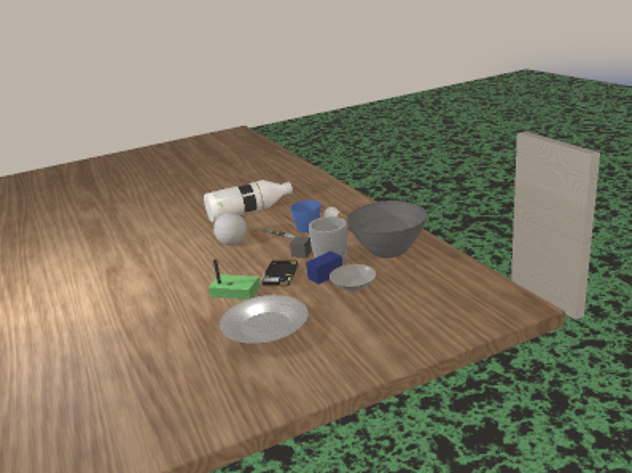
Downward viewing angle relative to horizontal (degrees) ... 25°
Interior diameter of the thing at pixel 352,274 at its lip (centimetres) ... 8 centimetres
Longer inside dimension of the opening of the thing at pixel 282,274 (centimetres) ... 8 centimetres
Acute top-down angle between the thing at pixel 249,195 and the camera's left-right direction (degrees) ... 24°
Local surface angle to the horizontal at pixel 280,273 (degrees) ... 3°
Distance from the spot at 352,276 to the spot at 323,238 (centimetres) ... 9 centimetres
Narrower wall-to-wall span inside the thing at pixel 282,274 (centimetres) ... 5 centimetres
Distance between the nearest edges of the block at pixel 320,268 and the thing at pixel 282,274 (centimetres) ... 3 centimetres
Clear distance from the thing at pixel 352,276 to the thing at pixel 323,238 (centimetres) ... 5 centimetres
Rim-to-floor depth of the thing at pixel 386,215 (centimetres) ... 7 centimetres
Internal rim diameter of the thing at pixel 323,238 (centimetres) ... 7 centimetres
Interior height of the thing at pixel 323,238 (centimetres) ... 7 centimetres
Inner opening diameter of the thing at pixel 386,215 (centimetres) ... 15 centimetres
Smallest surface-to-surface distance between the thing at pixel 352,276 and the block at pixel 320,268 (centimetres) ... 1 centimetre
